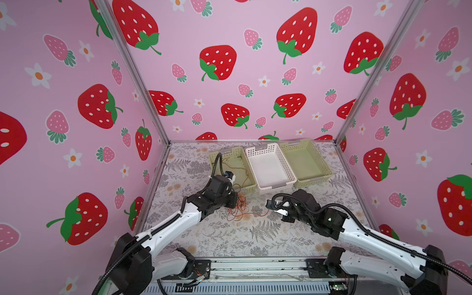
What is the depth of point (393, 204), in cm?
80.8
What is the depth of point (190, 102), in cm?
105.0
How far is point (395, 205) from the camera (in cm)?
80.0
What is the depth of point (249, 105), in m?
1.064
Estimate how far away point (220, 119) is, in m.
1.137
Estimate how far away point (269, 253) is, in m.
0.796
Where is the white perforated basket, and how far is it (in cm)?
(268, 166), 109.0 cm
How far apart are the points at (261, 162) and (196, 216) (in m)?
0.651
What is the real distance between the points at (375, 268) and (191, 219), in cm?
57.1
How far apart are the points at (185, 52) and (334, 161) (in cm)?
103.1
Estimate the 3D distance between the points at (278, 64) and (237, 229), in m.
0.836
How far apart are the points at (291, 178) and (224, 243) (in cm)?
48.3
